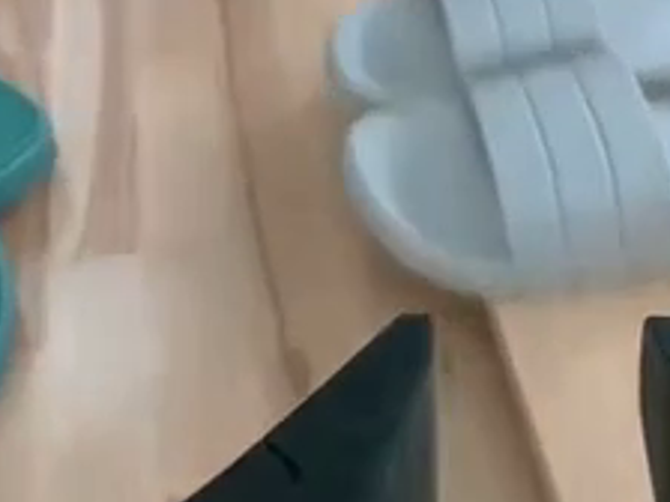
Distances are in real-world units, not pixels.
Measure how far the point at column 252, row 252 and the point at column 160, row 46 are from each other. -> 0.166 metres
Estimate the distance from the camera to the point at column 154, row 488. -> 0.413 metres
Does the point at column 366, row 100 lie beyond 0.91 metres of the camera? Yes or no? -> no
